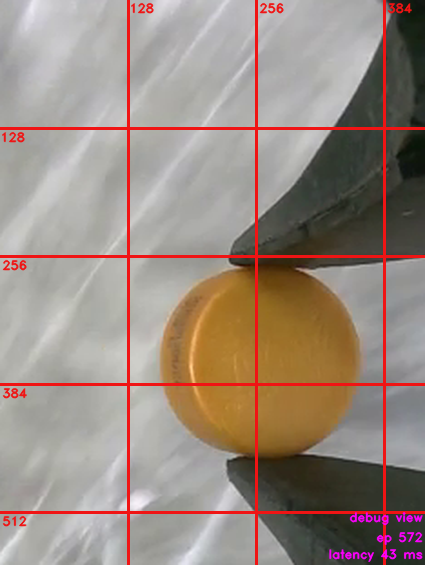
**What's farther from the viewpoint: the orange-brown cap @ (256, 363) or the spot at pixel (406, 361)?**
spot at pixel (406, 361)

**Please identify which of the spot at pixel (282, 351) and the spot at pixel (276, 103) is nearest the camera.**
spot at pixel (282, 351)

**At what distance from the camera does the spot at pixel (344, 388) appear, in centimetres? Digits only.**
14.7

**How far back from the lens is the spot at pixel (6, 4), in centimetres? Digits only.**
24.5

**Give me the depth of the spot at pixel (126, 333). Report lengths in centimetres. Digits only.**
23.4

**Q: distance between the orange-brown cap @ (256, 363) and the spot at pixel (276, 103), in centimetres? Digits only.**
15.3

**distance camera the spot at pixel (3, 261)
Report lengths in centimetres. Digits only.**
22.6

